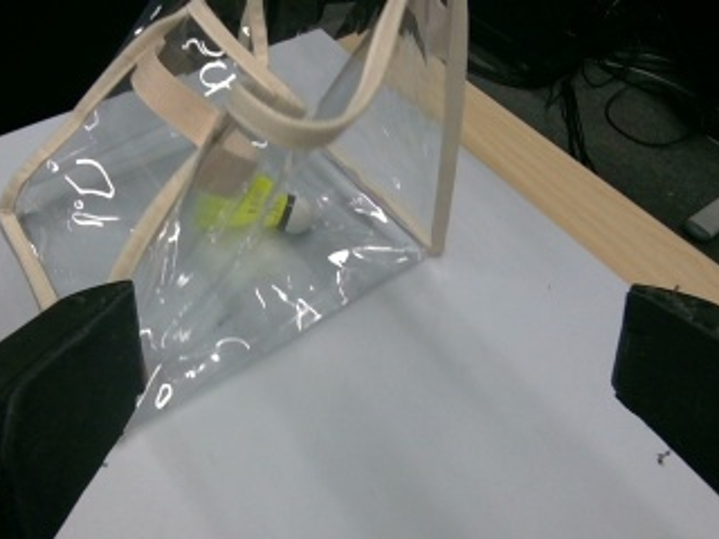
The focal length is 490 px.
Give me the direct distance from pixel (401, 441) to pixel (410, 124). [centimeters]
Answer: 28.0
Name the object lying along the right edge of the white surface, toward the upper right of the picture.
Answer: a light wooden strip or board
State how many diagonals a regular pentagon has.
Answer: A regular pentagon has five diagonals.
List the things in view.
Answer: A clear plastic bag with beige trim, a yellow shuttlecock with a white tip inside it, a white surface with a wooden edge, dark cables and two black gripper fingers.
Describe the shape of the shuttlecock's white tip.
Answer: rounded, like a dome
